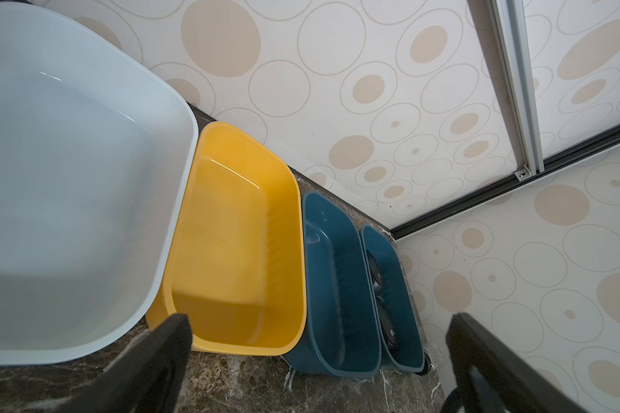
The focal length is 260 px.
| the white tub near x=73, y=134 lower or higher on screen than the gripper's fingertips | higher |
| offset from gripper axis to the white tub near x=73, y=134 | left 234 millimetres; up 13 millimetres |
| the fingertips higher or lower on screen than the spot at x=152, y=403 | higher |
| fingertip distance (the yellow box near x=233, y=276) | 250 millimetres |
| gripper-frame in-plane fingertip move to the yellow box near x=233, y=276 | left 102 millimetres; down 152 millimetres |
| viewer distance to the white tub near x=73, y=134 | 248 millimetres |
